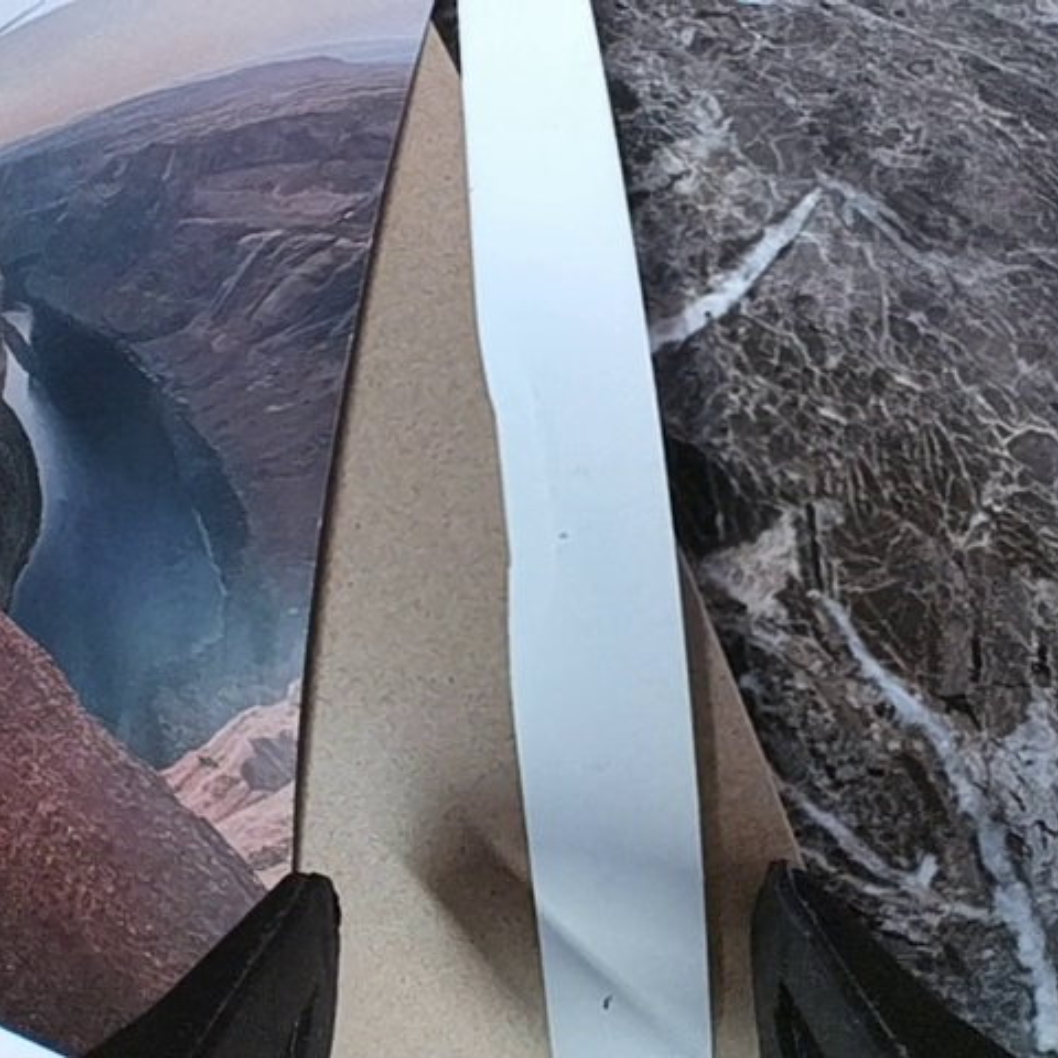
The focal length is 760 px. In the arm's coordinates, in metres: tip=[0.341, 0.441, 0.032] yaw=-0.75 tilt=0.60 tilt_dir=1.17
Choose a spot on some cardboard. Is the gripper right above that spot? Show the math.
Cardboard: pixel (413, 821)
Where the gripper would land: (562, 886)
Gap right in the picture ≈ -0.024 m
Gap up in the picture ≈ 0.008 m
Picture right, in the arm's axes = (cos(yaw), sin(yaw)) = (cos(-0.75), sin(-0.75)) = (0.732, -0.682)
Picture up, in the arm's axes = (-sin(yaw), cos(yaw)) = (0.682, 0.732)
Move = gap right × picture right + gap up × picture up = -0.024 × (0.732, -0.682) + 0.008 × (0.682, 0.732) = (-0.012, 0.022) m
Goal = tip + move = (0.341, 0.441) + (-0.012, 0.022) = (0.329, 0.463) m
Distance to move = √((-0.012)² + 0.022²) = 0.025 m
Lined up (within 0.02 m)? 0.025 ≥ 0.02, so no
